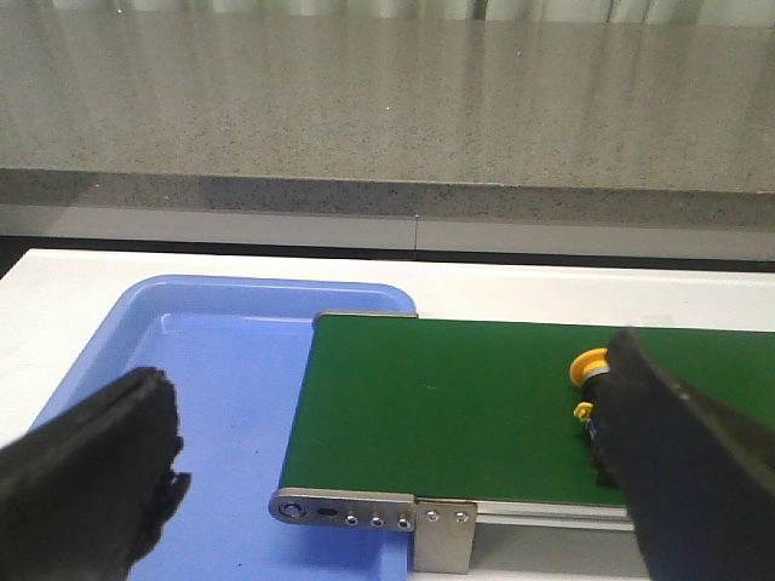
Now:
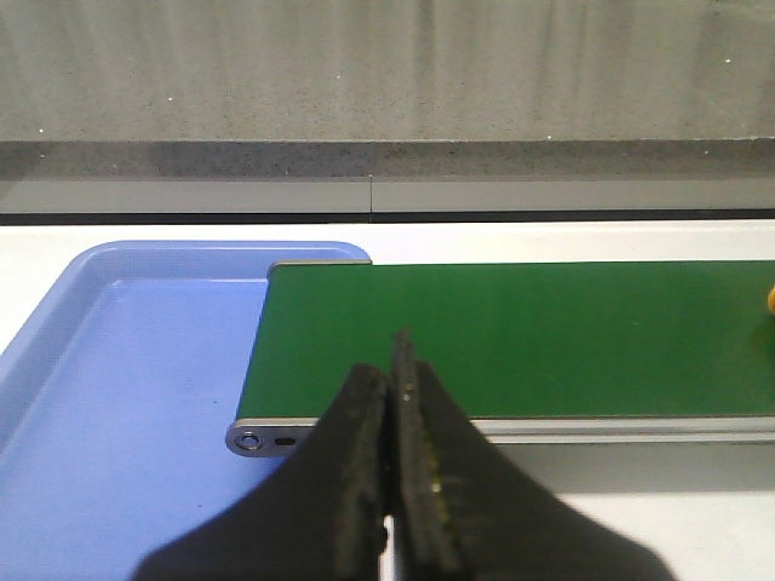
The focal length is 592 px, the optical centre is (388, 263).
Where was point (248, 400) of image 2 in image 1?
[291, 466]
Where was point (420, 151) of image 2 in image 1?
[469, 194]
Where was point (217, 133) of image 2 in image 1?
[267, 168]
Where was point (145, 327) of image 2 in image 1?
[191, 366]
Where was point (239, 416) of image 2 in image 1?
[282, 484]
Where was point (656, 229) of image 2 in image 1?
[712, 281]
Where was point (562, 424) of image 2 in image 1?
[613, 515]
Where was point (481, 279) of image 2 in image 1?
[529, 341]
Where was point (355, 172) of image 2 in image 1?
[402, 211]
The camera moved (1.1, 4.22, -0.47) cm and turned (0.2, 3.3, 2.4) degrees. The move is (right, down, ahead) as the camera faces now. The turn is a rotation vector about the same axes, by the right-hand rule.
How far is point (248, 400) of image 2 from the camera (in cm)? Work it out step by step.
Same point in image 1: (291, 466)
Lens distortion: small
With the camera's turn undone = (291, 466) rotated by (-0.2, -3.3, -2.4) degrees = (264, 475)
Shift in y = 475 - 400 = 75 px
Pixels from centre = 475 - 263 = 212 px
Depth = (focal length × move down - pixels from centre × move ahead) / shift = (592 × 4.22 - 212 × (-0.47)) / 75 = (2498.24 - (-99.64)) / 75 = 2597.88 / 75 = 34.6 cm
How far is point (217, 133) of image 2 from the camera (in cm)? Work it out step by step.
Same point in image 1: (267, 168)
Lens distortion: small
With the camera's turn undone = (267, 168) rotated by (-0.2, -3.3, -2.4) degrees = (227, 175)
Shift in y = 175 - 133 = 42 px
Pixels from centre = 175 - 263 = -88 px
Depth = (focal length × move down - pixels from centre × move ahead) / shift = (592 × 4.22 - (-88) × (-0.47)) / 42 = (2498.24 - 41.36) / 42 = 2456.88 / 42 = 58.5 cm
